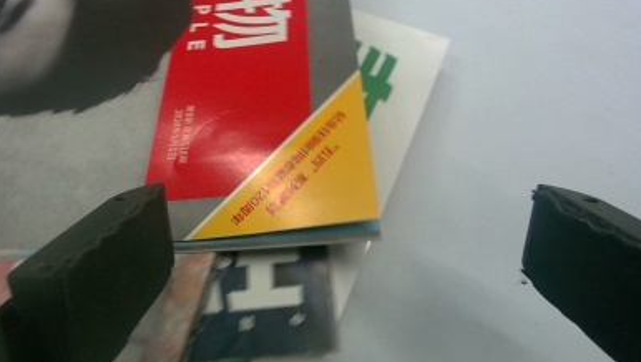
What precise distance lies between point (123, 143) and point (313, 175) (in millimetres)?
61

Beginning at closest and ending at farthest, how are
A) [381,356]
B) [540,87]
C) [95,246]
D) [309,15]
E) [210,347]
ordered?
[95,246] → [210,347] → [381,356] → [309,15] → [540,87]

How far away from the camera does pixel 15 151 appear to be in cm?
11.1

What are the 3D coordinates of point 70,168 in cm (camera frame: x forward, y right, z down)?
(10.8, -7.6, -0.4)

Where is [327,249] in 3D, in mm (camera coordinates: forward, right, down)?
(104, 2, 20)

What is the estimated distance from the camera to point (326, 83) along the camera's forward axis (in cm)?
12.0

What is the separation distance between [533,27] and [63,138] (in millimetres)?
209

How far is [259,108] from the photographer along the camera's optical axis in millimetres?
117

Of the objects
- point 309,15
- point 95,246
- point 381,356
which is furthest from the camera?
point 309,15

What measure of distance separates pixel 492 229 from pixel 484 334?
3.7cm

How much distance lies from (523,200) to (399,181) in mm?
47

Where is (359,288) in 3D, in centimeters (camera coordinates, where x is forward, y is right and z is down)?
(12.4, 1.3, 3.7)

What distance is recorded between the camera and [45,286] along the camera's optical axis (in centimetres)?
5.2

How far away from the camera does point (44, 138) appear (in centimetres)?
11.3

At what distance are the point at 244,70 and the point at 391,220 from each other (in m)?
0.075

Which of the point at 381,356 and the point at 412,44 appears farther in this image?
the point at 412,44

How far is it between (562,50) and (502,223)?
9.9 cm

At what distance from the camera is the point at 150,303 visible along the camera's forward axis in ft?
0.268

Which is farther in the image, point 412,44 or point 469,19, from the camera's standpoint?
point 469,19

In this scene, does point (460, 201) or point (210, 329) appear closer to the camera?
point (210, 329)

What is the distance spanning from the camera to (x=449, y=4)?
0.187 meters

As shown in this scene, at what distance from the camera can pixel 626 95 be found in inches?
6.25

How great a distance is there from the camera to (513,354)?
0.114 meters
